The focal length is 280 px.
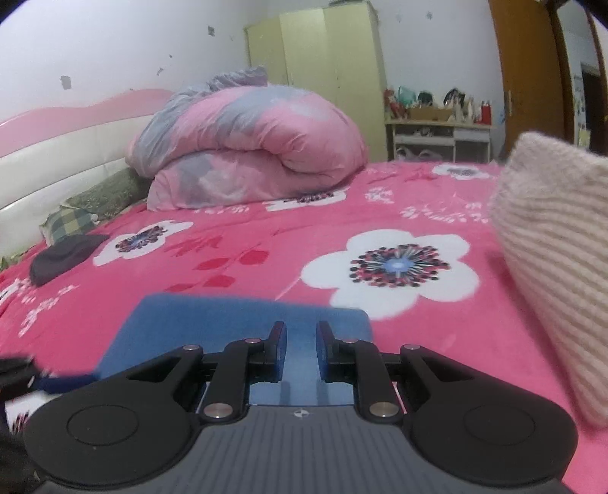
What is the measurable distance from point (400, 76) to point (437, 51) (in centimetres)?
41.7

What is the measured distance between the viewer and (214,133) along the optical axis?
2.300 feet

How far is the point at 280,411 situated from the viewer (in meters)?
0.056

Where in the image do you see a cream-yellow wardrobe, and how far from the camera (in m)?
[323,68], 1.784 m

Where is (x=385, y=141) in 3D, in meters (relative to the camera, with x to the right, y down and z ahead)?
(0.616, -0.882, 1.915)

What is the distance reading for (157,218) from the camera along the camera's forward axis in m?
0.768

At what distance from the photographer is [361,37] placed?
1579 mm

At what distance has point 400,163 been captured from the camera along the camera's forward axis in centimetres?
105.5

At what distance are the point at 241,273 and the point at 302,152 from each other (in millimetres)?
383

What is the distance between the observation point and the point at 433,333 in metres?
0.250

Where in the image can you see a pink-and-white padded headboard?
(57, 140)

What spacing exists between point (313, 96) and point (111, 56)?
1.135 metres

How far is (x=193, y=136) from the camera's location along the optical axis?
725 millimetres

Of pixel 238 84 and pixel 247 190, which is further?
pixel 238 84

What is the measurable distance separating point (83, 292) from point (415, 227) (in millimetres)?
629

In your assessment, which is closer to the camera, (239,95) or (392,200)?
(392,200)

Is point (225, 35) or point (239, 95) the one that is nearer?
point (239, 95)

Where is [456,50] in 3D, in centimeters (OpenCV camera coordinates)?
(125.2, -169.7, 156.5)

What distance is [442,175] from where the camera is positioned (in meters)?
0.830
